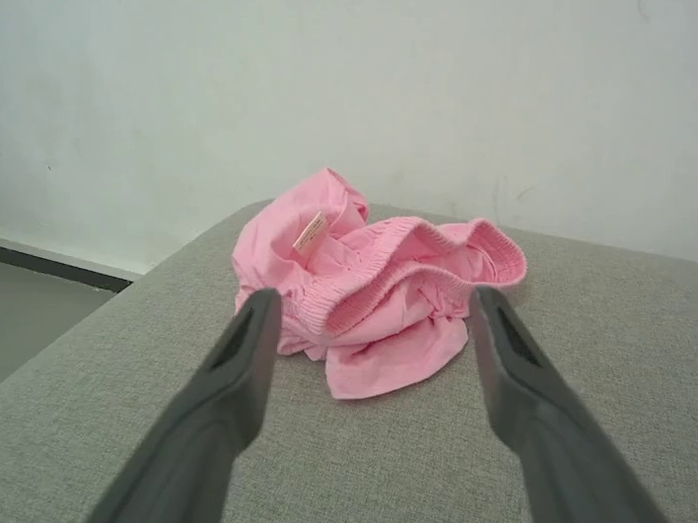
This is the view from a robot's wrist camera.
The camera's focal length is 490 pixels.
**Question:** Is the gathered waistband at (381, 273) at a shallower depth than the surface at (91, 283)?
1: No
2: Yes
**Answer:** 2: Yes

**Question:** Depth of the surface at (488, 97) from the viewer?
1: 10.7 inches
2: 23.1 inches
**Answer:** 2: 23.1 inches

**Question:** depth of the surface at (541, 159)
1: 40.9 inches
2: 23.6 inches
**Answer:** 2: 23.6 inches

